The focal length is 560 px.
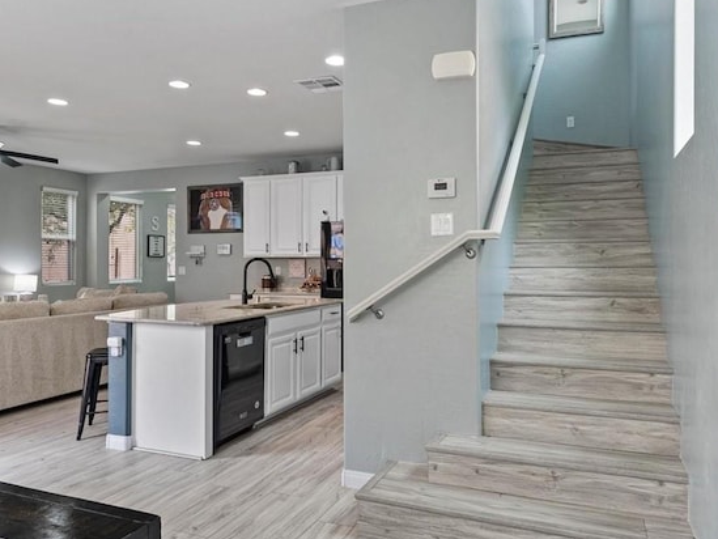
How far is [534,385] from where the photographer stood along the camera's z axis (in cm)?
300

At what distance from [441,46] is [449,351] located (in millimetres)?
1535

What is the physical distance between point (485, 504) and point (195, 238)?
6423mm

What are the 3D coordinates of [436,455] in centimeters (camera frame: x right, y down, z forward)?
(37, 88, 265)

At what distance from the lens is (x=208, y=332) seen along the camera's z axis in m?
3.56

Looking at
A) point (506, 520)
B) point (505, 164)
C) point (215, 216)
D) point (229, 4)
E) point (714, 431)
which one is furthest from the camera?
point (215, 216)

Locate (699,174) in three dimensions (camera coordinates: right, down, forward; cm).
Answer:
(126, -35, 205)

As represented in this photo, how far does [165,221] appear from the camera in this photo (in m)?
10.6

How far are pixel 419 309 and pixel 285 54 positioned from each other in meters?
1.99

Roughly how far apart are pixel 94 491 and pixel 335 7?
291 cm

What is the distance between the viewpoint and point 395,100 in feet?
9.62

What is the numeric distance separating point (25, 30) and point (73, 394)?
3.27m

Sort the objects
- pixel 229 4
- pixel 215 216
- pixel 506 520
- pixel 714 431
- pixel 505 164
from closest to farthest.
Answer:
pixel 714 431, pixel 506 520, pixel 229 4, pixel 505 164, pixel 215 216

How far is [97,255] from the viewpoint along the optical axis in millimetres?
8727

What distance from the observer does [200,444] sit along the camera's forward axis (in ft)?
11.7

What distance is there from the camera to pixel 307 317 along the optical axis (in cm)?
483

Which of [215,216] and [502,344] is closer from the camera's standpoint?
[502,344]

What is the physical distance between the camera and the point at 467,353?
2.78m

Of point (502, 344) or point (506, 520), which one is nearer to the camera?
point (506, 520)

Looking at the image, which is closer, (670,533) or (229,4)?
(670,533)

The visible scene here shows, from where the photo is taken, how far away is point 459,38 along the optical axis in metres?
2.80

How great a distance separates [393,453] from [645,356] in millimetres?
1478

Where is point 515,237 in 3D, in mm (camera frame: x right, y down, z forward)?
(1178, -240, 4182)
